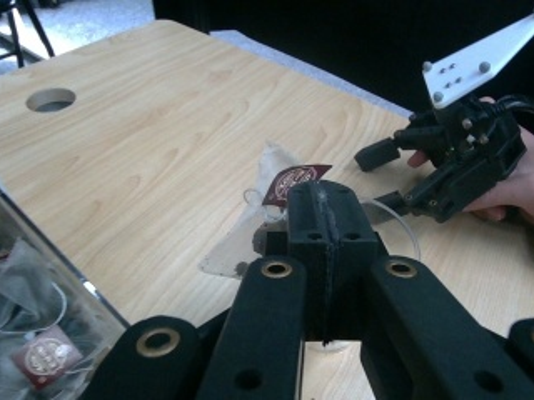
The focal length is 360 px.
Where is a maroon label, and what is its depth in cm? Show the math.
Position in the image: (49, 354)
Endpoints: (33, 340), (61, 374)
Span in pixels = sqrt((61 - 33)^2 + (374 - 340)^2) = 44 px
Physical span ≈ 2.0 cm
Depth = focal length * physical span / span in pixels = 360 * 2.0 / 44 = 16.4 cm
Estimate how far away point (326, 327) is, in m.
0.086
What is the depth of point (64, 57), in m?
0.464
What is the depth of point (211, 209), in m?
0.319
